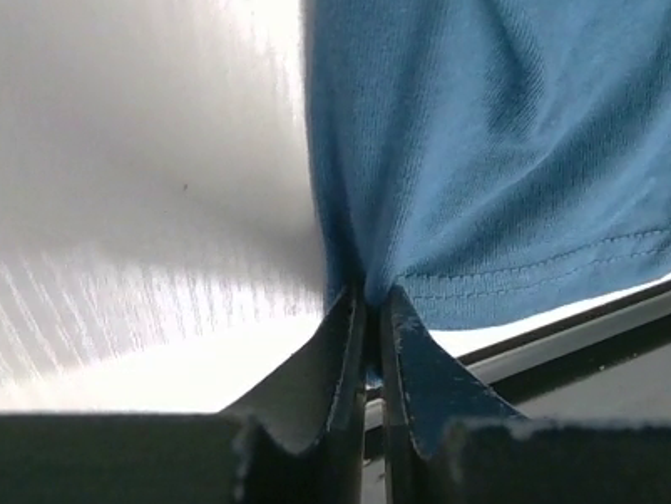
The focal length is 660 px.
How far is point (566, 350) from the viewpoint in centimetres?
22.3

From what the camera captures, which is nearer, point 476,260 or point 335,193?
point 335,193

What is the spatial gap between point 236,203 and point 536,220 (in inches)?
2.94

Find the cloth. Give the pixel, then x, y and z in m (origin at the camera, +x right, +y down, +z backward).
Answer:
[578, 61], at (0.052, -0.041, -0.136)

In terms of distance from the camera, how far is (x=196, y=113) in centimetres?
11.1

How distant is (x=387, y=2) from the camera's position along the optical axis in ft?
0.356

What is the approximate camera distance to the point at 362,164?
0.418 ft

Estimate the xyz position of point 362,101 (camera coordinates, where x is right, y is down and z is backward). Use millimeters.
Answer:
(5, -28, -119)

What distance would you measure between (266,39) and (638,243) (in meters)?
0.141

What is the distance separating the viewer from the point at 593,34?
0.440 feet

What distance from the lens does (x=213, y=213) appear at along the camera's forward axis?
0.127 m

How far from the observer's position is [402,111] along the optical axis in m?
0.122

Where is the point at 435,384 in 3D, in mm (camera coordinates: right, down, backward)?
(13, 18, -88)

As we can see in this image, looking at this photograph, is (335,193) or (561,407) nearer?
(335,193)

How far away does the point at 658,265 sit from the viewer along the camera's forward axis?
0.203m

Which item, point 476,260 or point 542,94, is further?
point 476,260

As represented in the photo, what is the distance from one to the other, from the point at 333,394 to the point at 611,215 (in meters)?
0.119
